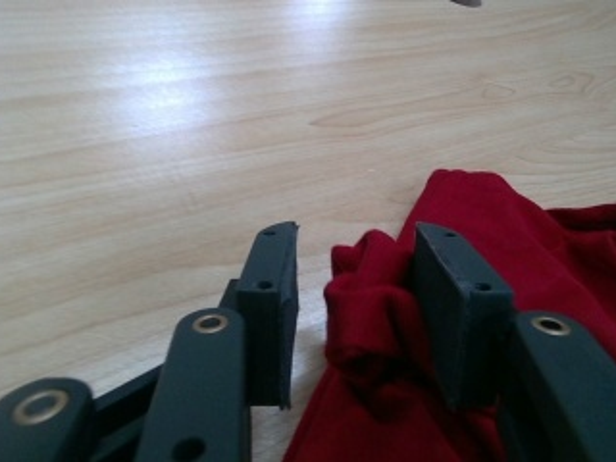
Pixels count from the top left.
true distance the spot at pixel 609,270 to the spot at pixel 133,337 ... 19.4cm
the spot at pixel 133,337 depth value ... 14.0cm
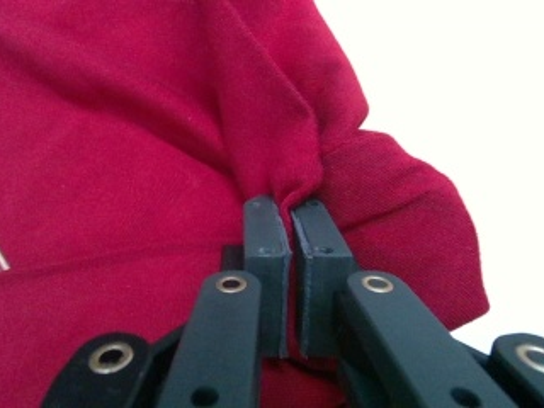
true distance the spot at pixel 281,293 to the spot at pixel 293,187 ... 3.5cm
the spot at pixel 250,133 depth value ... 12.5cm
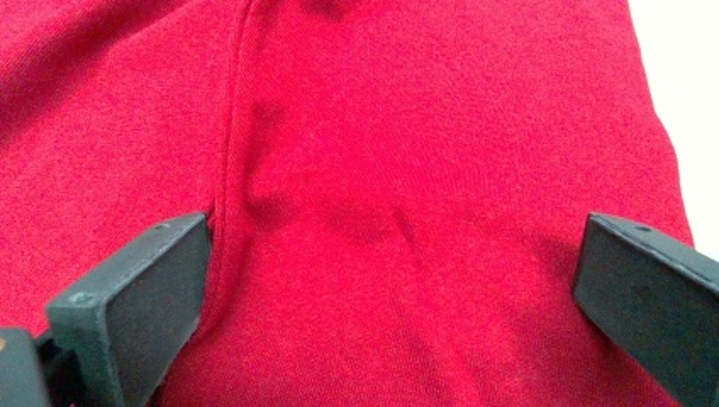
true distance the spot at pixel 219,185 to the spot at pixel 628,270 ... 9.3cm
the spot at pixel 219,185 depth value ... 9.6cm
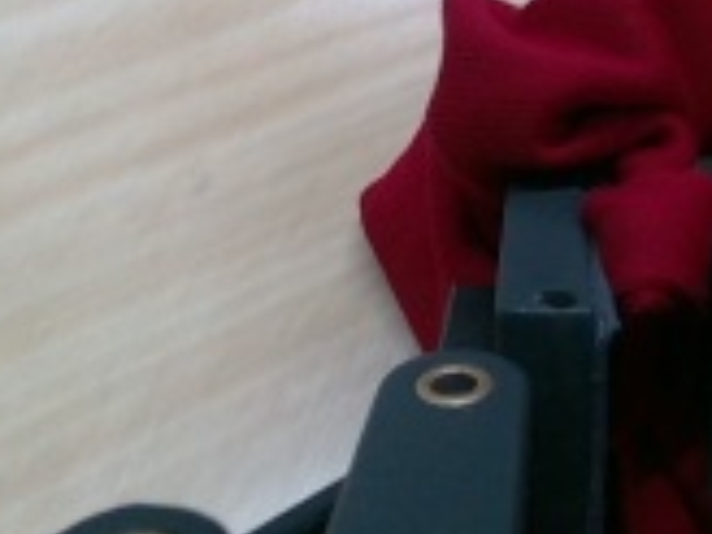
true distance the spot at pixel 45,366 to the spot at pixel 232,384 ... 2.6cm
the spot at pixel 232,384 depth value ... 12.9cm
